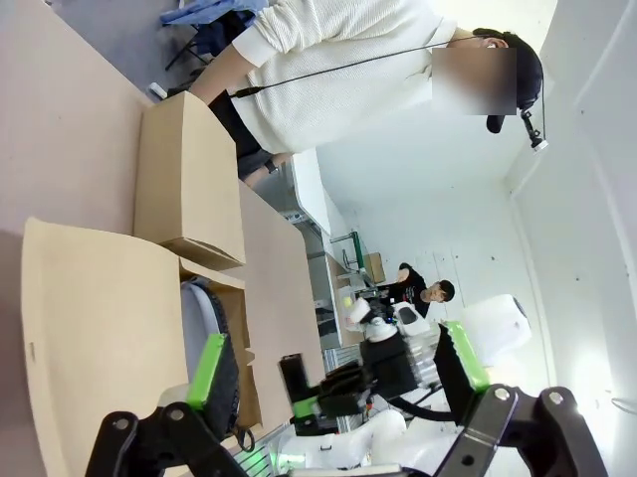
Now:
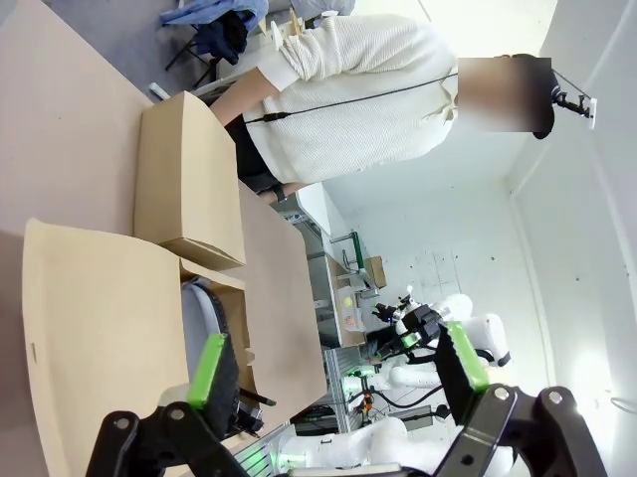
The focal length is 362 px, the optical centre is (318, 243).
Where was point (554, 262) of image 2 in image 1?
[554, 262]
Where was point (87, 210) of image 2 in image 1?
[86, 209]
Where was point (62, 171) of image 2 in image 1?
[61, 170]
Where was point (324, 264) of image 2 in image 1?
[324, 264]
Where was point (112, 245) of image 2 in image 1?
[112, 245]
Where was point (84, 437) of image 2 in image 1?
[83, 437]
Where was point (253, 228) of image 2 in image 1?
[253, 227]
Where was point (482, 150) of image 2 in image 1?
[482, 150]
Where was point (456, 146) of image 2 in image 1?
[456, 146]
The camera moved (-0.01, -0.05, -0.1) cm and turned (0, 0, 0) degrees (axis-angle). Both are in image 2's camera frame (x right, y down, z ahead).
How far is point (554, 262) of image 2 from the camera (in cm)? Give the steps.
Match in image 1: (554, 262)
Lens distortion: too large to triangulate
Estimated depth ≈ 293.0 cm
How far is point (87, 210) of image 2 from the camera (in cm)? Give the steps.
Match in image 1: (86, 209)
Lens distortion: too large to triangulate
Estimated depth ≈ 37.1 cm
